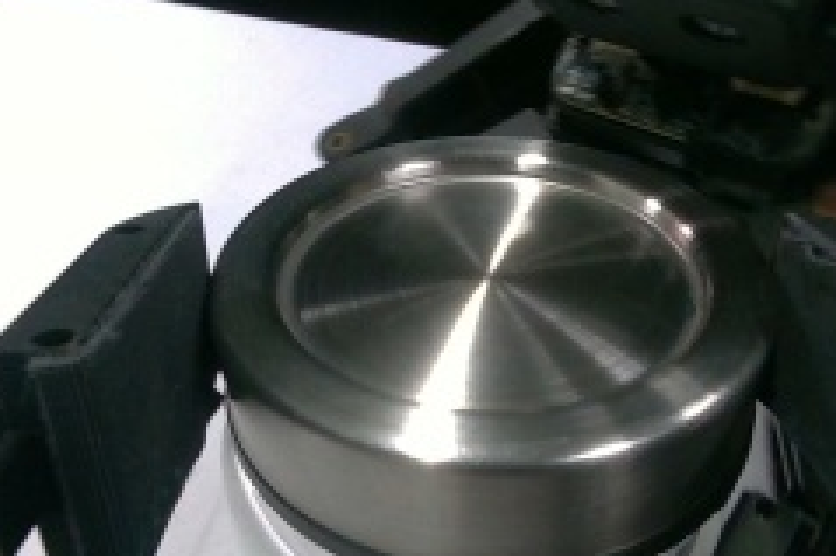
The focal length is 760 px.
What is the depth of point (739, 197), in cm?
12.6
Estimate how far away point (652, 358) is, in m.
0.088
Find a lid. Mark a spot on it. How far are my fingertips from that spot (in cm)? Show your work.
Where the fingertips would meet: at (474, 296), depth ≈ 10.8 cm
Lid: at (487, 319), depth ≈ 9.4 cm
Forward = object depth - fingertip depth = 9.4 - 10.8 = -1.4 cm
Right of the fingertips ≈ 0.1 cm
Down from the fingertips ≈ 0.3 cm
Straight-line distance = √(forward² + right² + down²) = √((-1.4)² + 0.1² + 0.3²) = 1.4 cm
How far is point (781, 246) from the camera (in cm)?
9.6
